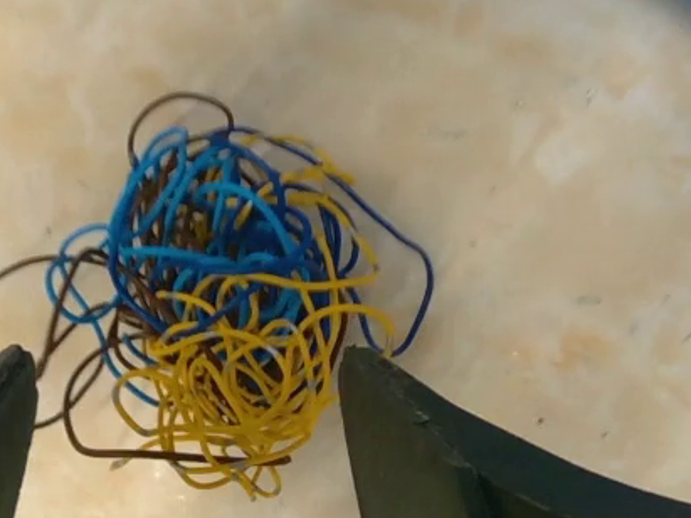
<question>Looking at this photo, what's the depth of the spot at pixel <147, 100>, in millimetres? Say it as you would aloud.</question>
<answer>Two hundred thirty-five millimetres</answer>
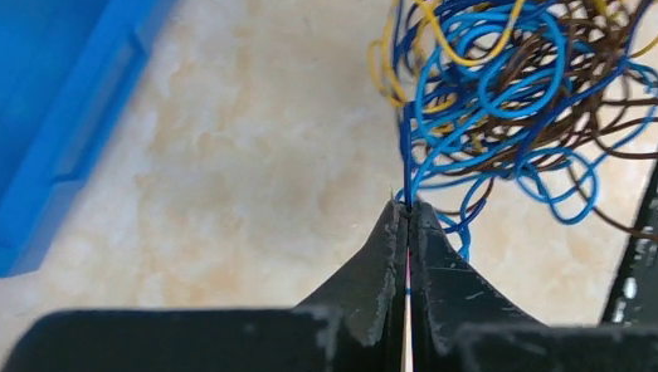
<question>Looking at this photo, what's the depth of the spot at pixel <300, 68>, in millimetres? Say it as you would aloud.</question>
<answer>Three hundred two millimetres</answer>
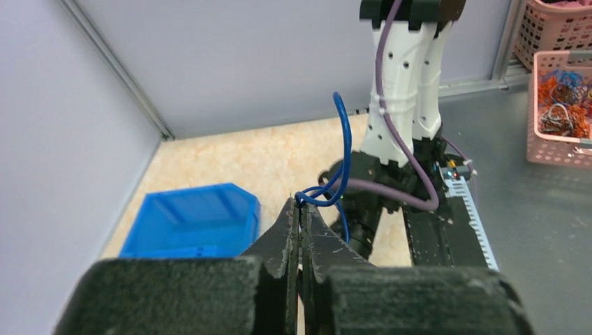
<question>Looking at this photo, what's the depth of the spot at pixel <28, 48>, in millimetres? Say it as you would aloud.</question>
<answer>Six hundred thirty-seven millimetres</answer>
